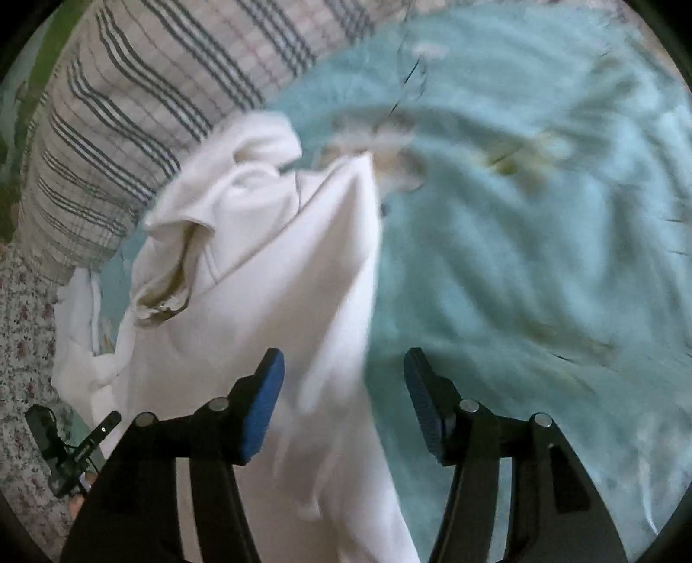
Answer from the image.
Input: What is the distance between the camera and the point at (312, 394)?
Output: 127mm
Input: What's the camera's distance to the point at (312, 237)?
Output: 151mm
Input: If I drew a straight line from the point at (356, 125) to the point at (312, 237), how long would it be?
Output: 124mm
Input: Compared with the point at (312, 233), is the point at (356, 125) closer to the camera?
Output: no
Input: closest to cam between the point at (138, 149) and the point at (235, 322)?
Output: the point at (235, 322)
